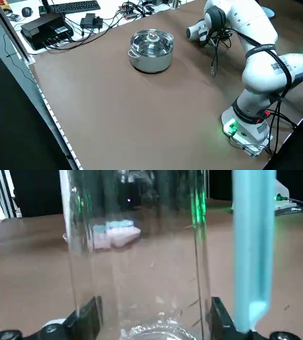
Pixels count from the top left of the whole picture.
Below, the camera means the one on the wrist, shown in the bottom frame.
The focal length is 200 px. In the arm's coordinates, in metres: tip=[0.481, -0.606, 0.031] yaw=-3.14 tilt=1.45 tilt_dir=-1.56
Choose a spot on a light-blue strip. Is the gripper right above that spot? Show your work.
Light-blue strip: pixel (251, 213)
Where the gripper would land: (158, 336)
Error right in the image ≈ 0.055 m
Error up in the image ≈ -0.048 m (measured parallel to the ground, though from here the point appears above the landing spot)
Image right, in the arm's axes = (cos(yaw), sin(yaw)) = (cos(-3.14), sin(-3.14)) = (-1.000, -0.002)
Image up, in the arm's axes = (-sin(yaw), cos(yaw)) = (0.002, -1.000)
Move = error right × image right + error up × image up = 0.055 × (-1.000, -0.002) + (-0.048) × (0.002, -1.000) = (-0.055, 0.048) m
Target = tip + move = (0.481, -0.606) + (-0.055, 0.048) = (0.426, -0.558) m
Distance to move = √((-0.055)² + 0.048²) = 0.073 m
Lined up (within 0.02 m)? 0.073 ≥ 0.02, so no
